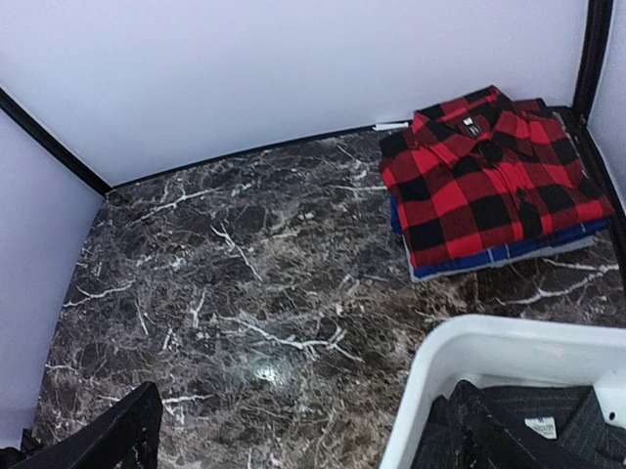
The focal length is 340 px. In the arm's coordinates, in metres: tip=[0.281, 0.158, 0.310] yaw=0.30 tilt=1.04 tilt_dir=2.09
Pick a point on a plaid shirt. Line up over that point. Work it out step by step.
Plaid shirt: pixel (483, 175)
Where the gripper would land: (398, 413)
Error right in the image ~ 0.140 m
Error up in the image ~ 0.237 m
Image right, in the arm's axes = (cos(yaw), sin(yaw)) = (cos(0.30), sin(0.30)) = (0.955, 0.296)
Image up, in the arm's axes = (-sin(yaw), cos(yaw)) = (-0.296, 0.955)
Move = error right * image right + error up * image up = 0.140 * (0.955, 0.296) + 0.237 * (-0.296, 0.955) = (0.064, 0.268) m
Target = tip + move = (0.281, 0.158) + (0.064, 0.268) = (0.345, 0.426) m
Distance to move = sqrt(0.064**2 + 0.268**2) = 0.276 m
Lined up before moving (within 0.02 m)? 0.276 >= 0.02, so no
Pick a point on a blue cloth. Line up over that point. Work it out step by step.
Blue cloth: pixel (518, 249)
Where the gripper would land: (398, 413)
Error right in the image ~ 0.166 m
Error up in the image ~ 0.156 m
Image right, in the arm's axes = (cos(yaw), sin(yaw)) = (cos(0.30), sin(0.30)) = (0.955, 0.296)
Image up, in the arm's axes = (-sin(yaw), cos(yaw)) = (-0.296, 0.955)
Move = error right * image right + error up * image up = 0.166 * (0.955, 0.296) + 0.156 * (-0.296, 0.955) = (0.112, 0.198) m
Target = tip + move = (0.281, 0.158) + (0.112, 0.198) = (0.393, 0.356) m
Distance to move = sqrt(0.112**2 + 0.198**2) = 0.227 m
Lined up before moving (within 0.02 m)? 0.227 >= 0.02, so no
